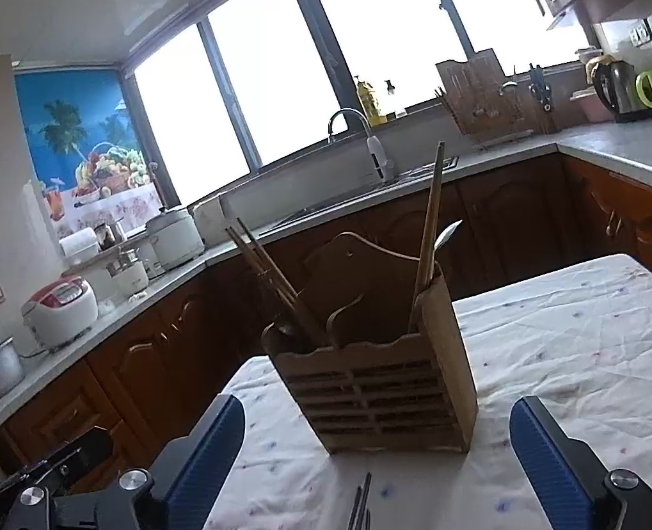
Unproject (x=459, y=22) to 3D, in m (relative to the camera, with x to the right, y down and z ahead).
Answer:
(0.547, -1.087, 1.427)

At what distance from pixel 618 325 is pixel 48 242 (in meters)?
1.844

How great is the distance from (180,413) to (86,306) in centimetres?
46.8

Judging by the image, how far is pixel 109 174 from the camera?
1865mm

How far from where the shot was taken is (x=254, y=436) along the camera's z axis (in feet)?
1.286

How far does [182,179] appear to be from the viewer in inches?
84.67

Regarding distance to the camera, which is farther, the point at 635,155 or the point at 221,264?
the point at 221,264

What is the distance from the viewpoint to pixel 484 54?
1274 millimetres

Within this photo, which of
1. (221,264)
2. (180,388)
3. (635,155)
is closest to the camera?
(635,155)

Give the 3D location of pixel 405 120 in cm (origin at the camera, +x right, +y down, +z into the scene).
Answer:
(32.1, -61.4, 156.3)

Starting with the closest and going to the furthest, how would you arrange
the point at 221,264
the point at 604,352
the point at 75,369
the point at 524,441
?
the point at 524,441 → the point at 604,352 → the point at 75,369 → the point at 221,264

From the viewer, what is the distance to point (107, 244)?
164.1 cm

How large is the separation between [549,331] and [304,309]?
23.9cm

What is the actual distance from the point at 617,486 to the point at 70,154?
7.182ft

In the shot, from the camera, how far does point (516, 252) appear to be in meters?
1.073

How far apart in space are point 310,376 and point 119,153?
2.156 metres

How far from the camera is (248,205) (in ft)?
6.324

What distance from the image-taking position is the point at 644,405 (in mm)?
199

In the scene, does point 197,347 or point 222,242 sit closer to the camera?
point 197,347

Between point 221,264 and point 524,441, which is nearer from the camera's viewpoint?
point 524,441

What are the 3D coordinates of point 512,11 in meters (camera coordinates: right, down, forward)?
(0.778, -1.147, 1.335)

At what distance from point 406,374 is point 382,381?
0.063 ft

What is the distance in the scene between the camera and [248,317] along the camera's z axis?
4.904ft
